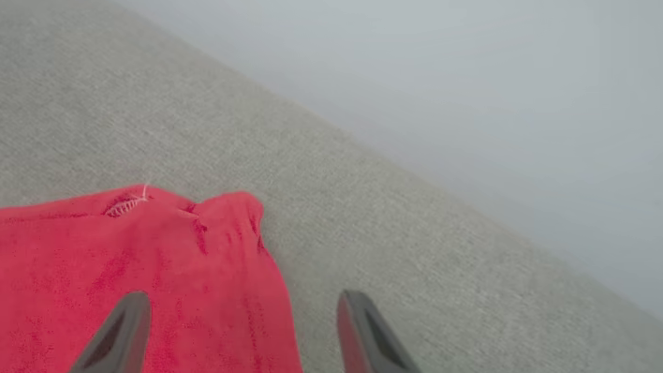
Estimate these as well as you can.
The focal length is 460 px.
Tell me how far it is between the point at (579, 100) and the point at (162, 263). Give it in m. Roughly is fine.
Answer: Roughly 0.32 meters.
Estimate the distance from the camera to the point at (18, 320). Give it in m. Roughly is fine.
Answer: Roughly 0.19 meters.
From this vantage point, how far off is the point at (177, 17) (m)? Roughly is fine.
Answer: Roughly 0.46 meters.
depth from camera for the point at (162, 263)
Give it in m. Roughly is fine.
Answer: Roughly 0.23 meters.
